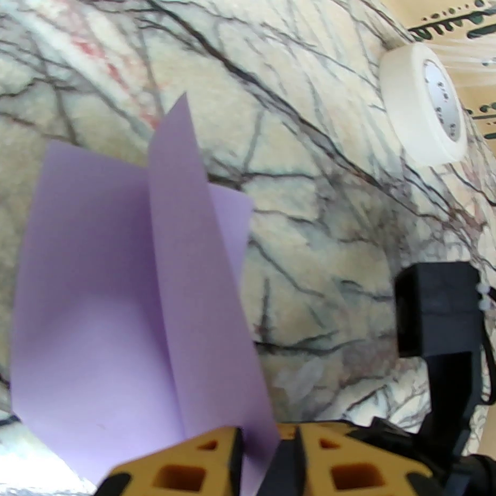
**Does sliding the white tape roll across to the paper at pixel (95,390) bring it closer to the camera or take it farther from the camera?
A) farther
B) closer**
B

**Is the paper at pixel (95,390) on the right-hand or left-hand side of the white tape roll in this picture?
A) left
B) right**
A

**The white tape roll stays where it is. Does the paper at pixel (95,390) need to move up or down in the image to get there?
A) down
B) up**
B

